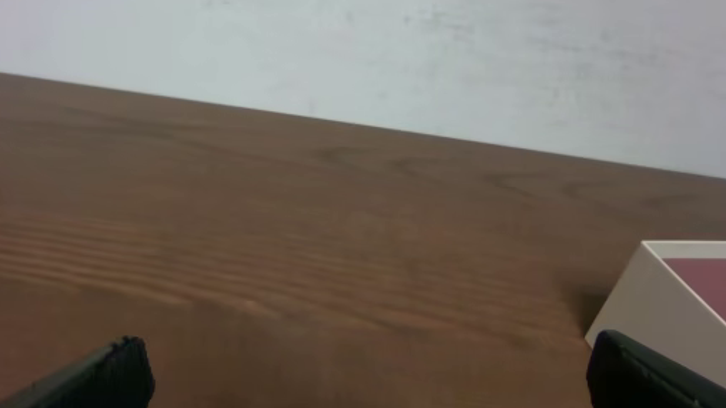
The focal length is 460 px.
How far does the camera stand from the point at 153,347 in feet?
0.923

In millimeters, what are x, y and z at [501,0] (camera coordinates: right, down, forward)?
(159, -233, 526)

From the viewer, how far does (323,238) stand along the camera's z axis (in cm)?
39.8

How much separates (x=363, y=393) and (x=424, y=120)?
0.409 metres

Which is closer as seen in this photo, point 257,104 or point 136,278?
point 136,278

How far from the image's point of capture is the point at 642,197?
559 mm

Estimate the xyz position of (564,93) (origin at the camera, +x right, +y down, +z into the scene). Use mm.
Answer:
(255, -141, 586)

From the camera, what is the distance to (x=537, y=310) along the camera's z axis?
1.193ft

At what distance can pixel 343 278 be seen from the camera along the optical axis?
0.359 metres

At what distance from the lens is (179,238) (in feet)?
1.215

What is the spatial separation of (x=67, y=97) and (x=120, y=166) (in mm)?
195

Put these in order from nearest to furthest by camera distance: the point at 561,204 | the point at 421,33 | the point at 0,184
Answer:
the point at 0,184 → the point at 561,204 → the point at 421,33

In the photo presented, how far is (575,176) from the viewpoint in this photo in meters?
0.581

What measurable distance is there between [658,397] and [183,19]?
1.980ft

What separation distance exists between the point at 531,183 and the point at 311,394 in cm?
38.3

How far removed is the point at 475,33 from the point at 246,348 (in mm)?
441

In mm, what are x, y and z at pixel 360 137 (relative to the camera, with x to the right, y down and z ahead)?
(-4, -84, 583)

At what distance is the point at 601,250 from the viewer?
1.472ft

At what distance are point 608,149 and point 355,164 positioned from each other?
0.358 m

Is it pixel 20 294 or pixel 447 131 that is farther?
pixel 447 131

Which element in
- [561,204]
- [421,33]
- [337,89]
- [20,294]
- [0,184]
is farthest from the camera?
[337,89]

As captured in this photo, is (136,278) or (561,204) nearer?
(136,278)

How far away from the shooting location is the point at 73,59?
0.583 meters
